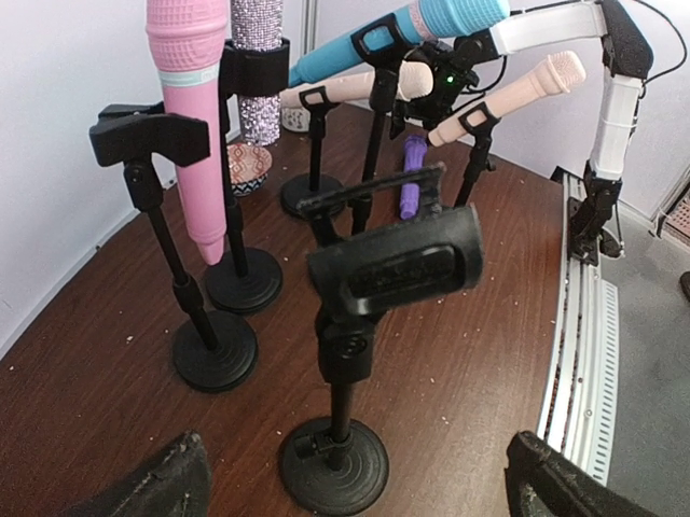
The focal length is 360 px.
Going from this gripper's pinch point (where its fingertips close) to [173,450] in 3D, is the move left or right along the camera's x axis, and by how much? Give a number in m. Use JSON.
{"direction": "left", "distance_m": 0.047}

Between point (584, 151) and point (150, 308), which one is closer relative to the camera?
point (150, 308)

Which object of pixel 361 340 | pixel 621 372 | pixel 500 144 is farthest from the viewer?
pixel 500 144

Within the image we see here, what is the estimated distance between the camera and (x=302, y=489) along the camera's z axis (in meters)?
0.321

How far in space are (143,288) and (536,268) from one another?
0.623m

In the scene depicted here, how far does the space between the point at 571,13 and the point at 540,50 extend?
0.291 meters

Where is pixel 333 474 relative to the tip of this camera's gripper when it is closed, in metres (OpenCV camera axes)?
(-0.022, 0.157, 0.239)

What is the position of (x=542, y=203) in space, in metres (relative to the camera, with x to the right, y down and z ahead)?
(0.398, -0.141, 0.689)

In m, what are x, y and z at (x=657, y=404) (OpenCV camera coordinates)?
(0.480, 0.214, 0.410)

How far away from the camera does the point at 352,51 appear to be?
0.885 ft

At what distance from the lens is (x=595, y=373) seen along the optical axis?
0.444 m

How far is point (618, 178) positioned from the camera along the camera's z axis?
1.646ft

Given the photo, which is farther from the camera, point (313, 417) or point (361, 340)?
point (313, 417)

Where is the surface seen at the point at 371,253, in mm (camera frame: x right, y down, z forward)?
(4, -4, 90)

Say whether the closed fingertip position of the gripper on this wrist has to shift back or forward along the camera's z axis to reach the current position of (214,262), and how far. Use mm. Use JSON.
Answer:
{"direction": "forward", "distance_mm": 199}

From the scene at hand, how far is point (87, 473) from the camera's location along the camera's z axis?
0.977 ft

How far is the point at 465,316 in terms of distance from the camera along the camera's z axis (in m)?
0.493

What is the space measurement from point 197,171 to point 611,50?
1.802ft

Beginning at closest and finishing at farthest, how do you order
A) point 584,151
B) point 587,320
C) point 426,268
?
point 426,268 < point 587,320 < point 584,151

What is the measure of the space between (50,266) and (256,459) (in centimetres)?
44.6

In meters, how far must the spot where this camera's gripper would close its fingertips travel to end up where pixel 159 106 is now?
0.219

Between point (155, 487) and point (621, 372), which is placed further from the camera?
point (621, 372)

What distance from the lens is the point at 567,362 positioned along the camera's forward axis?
457mm

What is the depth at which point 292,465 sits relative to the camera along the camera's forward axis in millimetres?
336

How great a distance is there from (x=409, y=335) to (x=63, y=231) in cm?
55.4

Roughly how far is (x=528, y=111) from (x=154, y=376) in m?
0.890

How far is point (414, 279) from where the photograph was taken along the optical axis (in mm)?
94
